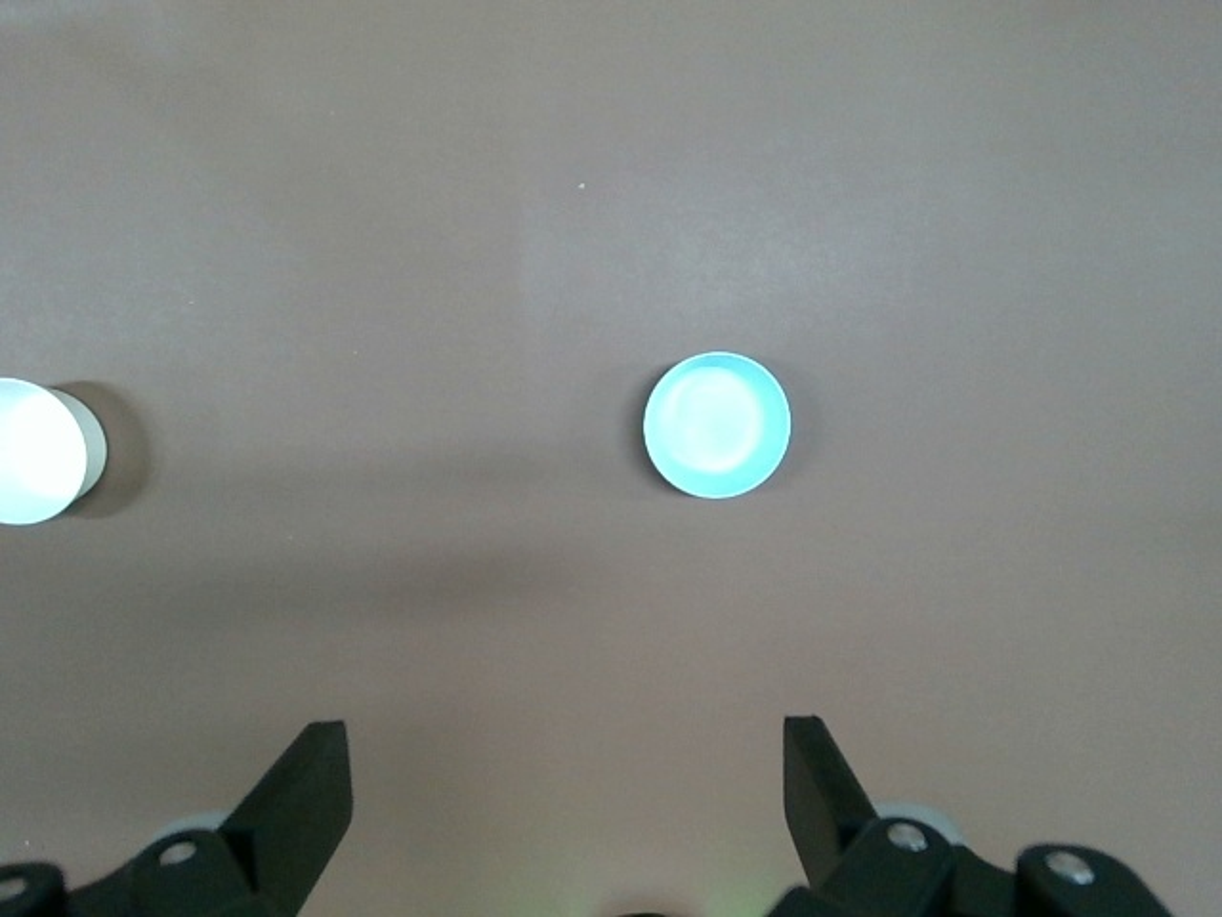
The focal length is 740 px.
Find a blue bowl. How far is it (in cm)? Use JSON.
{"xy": [718, 409], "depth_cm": 62.6}
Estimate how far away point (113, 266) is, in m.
0.623
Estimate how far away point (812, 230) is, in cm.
61.9
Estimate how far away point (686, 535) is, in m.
0.663
